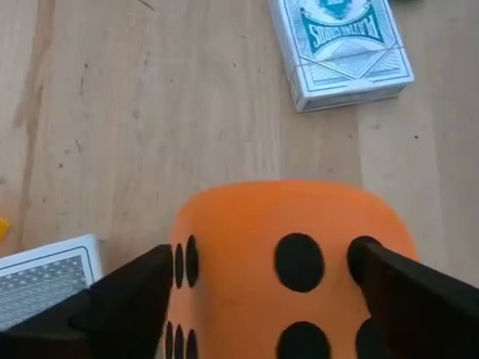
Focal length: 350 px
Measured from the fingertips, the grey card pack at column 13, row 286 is 12.5 cm away.
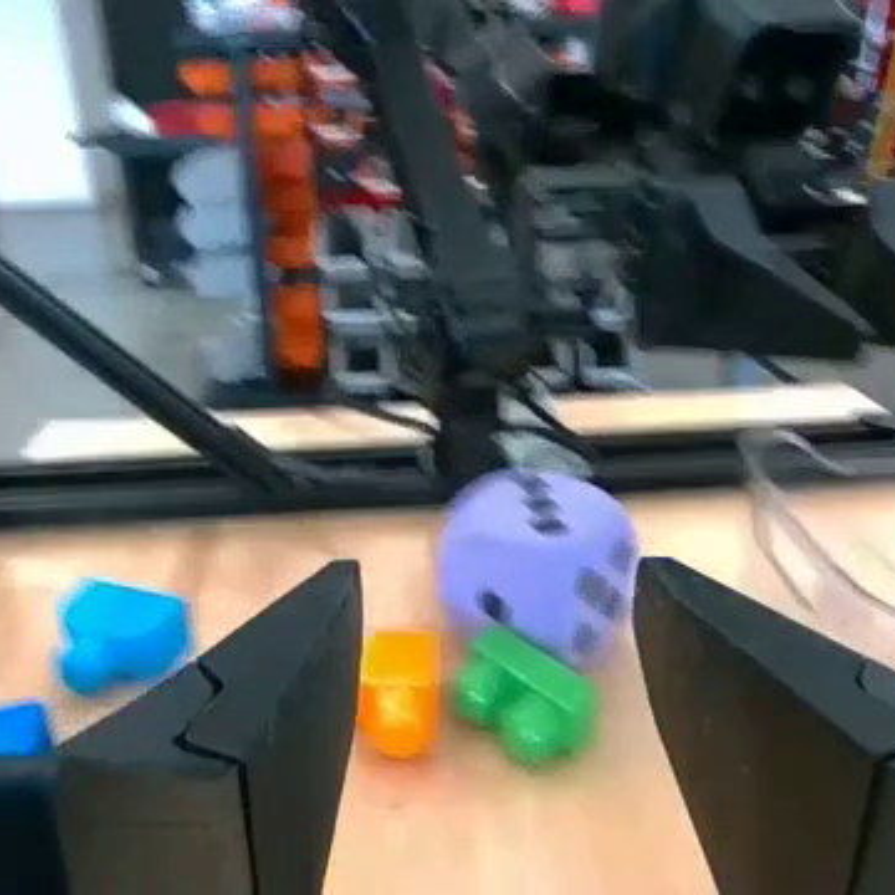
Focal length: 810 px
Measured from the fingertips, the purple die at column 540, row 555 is 27.6 cm away.
